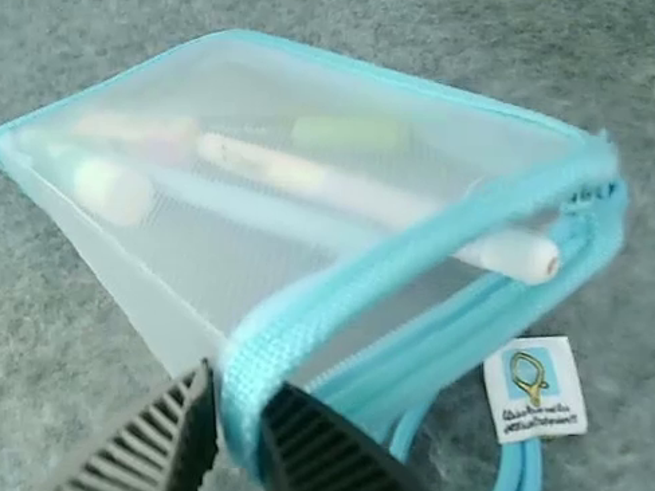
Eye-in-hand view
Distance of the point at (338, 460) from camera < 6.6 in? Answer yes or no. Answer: Yes
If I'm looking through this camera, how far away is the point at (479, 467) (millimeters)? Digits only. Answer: 168
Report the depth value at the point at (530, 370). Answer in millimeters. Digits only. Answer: 178
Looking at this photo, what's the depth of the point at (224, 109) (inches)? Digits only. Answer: 9.6
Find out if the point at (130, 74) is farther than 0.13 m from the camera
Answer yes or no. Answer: Yes
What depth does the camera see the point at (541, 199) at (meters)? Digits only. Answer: 0.139
